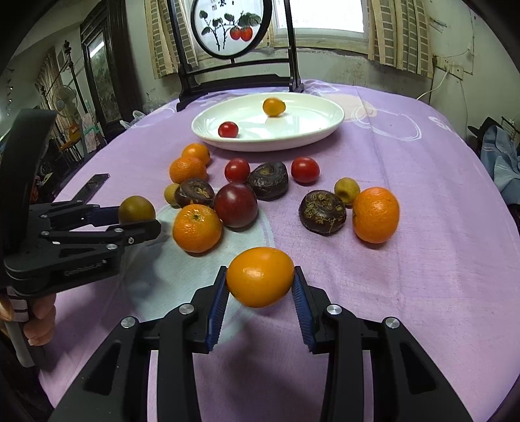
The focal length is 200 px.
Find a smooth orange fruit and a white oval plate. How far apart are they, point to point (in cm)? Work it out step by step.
Smooth orange fruit: at (260, 274), depth ≈ 9.9 cm
White oval plate: at (309, 117), depth ≈ 31.9 cm
Offset in the image plane ≈ 23.0 cm
Depth offset = 31.9 − 9.9 = 22.0 cm
Total distance = √(offset in the image plane² + depth offset²) = √(23.0² + 22.0²) = 31.8 cm
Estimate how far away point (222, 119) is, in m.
0.357
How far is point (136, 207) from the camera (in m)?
0.156
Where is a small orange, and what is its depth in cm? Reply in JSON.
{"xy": [197, 226], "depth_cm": 15.4}
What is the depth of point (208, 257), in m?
0.166
